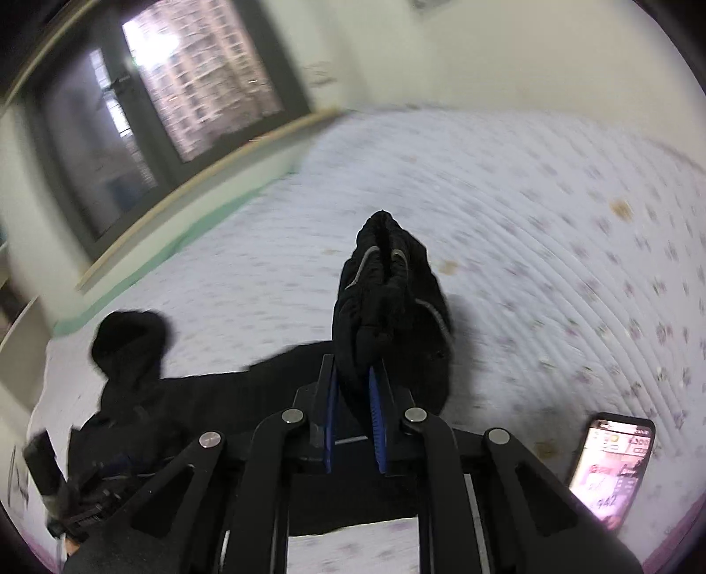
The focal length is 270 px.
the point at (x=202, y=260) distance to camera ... 715 mm
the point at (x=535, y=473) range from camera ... 48 mm
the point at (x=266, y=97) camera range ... 816 mm
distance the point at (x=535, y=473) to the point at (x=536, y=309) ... 230 mm
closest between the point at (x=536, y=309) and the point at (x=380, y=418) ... the point at (x=380, y=418)
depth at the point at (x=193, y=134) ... 775 mm
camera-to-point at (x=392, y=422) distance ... 76 mm
